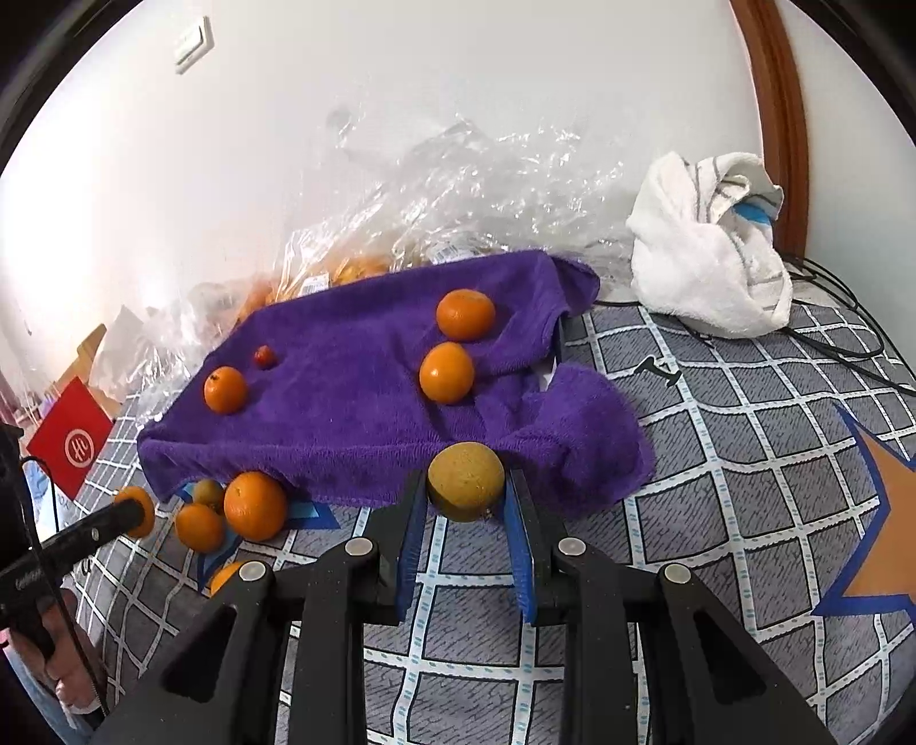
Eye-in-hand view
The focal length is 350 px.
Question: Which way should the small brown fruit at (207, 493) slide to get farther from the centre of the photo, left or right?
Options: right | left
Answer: left

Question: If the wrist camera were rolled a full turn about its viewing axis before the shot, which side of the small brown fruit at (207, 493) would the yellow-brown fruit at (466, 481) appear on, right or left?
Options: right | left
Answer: right

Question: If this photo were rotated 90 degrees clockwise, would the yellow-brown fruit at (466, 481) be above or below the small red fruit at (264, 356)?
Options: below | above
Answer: below

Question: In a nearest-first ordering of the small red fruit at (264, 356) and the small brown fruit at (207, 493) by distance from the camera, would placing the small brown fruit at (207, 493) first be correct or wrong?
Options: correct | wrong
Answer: correct

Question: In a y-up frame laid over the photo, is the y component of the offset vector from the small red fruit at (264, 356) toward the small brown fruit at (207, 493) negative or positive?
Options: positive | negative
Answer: negative

